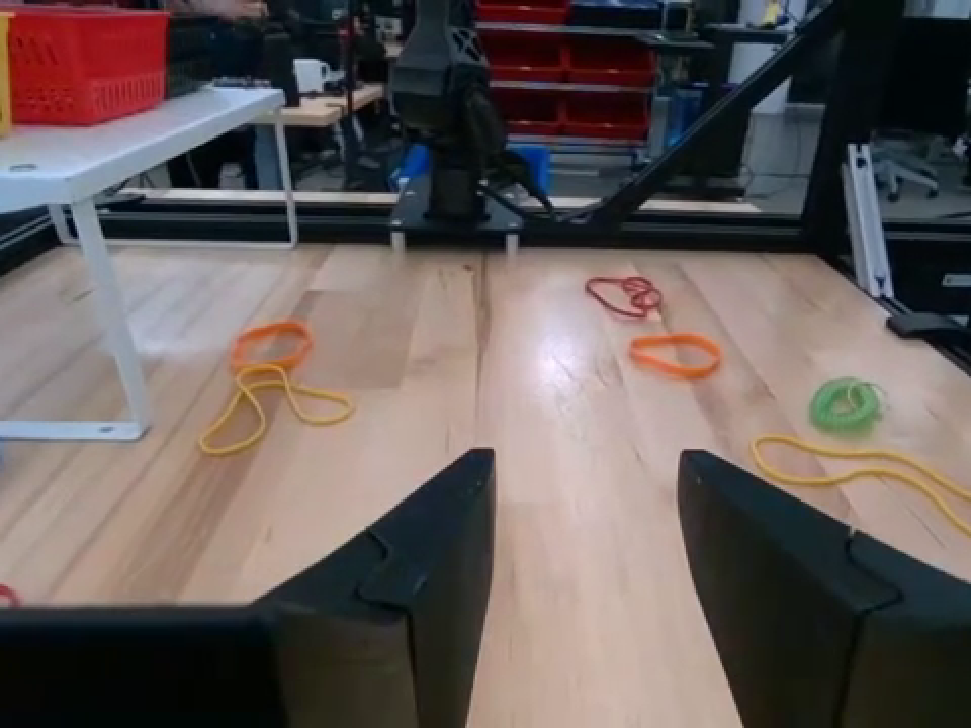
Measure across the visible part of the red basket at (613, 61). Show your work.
Actual size ≈ 46.7 cm
Edges: (568, 59), (653, 63)
Size in the image = √((653 − 568)² + (63 − 59)²) = 85 px
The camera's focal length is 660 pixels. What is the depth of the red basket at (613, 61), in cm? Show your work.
Depth = focal length × actual size / size in the image = 660 × 46.7 / 85 = 362.6 cm
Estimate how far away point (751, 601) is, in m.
0.079
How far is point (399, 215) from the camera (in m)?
0.625
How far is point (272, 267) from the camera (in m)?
0.561
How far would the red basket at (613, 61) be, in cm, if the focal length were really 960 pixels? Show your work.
Depth = focal length × actual size / size in the image = 960 × 46.7 / 85 = 527.4 cm
